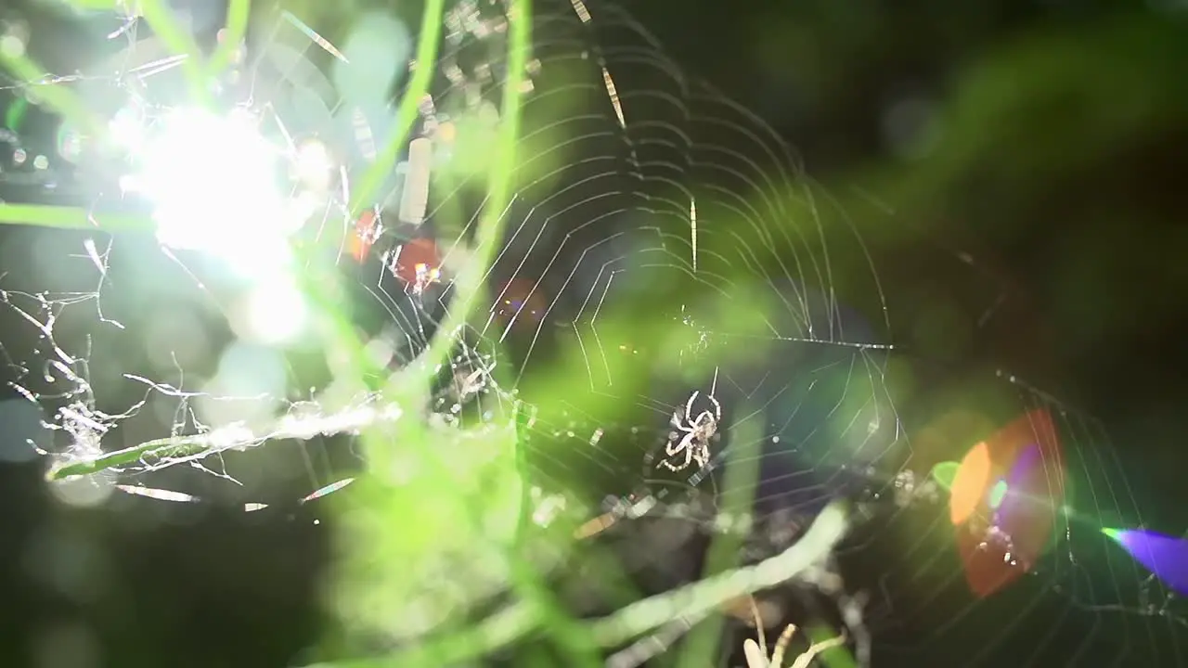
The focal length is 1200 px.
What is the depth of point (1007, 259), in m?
0.285
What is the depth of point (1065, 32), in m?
0.276
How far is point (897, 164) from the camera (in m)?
0.285
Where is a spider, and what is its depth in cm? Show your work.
Position in the image: (692, 434)
Edge pixels: (675, 469), (712, 394)
Span in the image = sqrt((712 - 675)^2 + (469 - 394)^2) = 84 px
Real span: about 1.8 cm
Distance = focal length * real span / span in the image = 1200 * 1.8 / 84 = 25.7 cm
